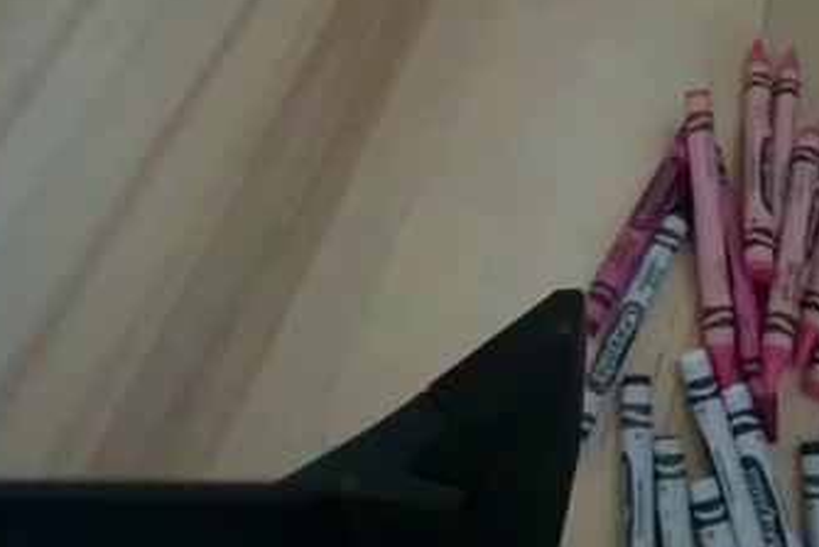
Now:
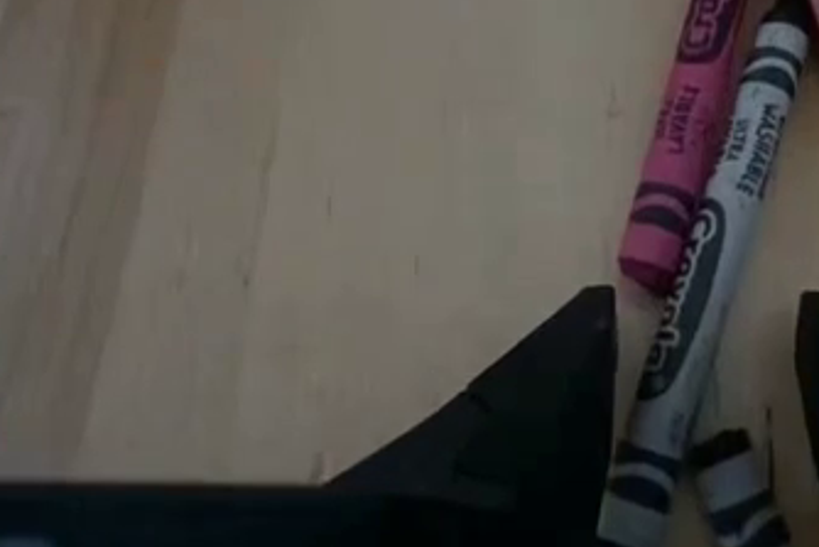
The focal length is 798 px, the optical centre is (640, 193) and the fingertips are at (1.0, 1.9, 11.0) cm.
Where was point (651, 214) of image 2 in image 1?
[598, 297]
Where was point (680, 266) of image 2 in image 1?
[612, 331]
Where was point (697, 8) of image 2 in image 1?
[644, 202]
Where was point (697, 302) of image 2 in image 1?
[624, 352]
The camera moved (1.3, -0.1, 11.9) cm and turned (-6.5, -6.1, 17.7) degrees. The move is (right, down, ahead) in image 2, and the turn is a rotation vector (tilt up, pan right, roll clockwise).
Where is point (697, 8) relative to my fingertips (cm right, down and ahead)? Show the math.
Same point in image 1: (644, 202)
Lens distortion: small
Corrected for the turn = (644, 202) rotated by (6.5, 6.1, -17.7) degrees = (717, 98)
Parallax in y = 98 - 8 = 90 px
Pixels from centre = 98 - 193 = -95 px
Depth = (focal length * move down - pixels from centre * move ahead) / parallax = (798 * (-0.1) - (-95) * 11.9) / 90 = (-79.8 - (-1130.5)) / 90 = 1050.7 / 90 = 11.7 cm
Right of the camera = (x - centre x) * depth / focal length = (697 - 640) * 11.7 / 798 = 0.8 cm
Down from the camera = (y - centre y) * depth / focal length = (8 - 193) * 11.7 / 798 = -2.7 cm
From the fingertips = (right, down, depth) - fingertips = (0.8, -2.7, 11.7) - (1.0, 1.9, 11.0) = (-0.2, -4.6, 0.7) cm
Between the fingers? no
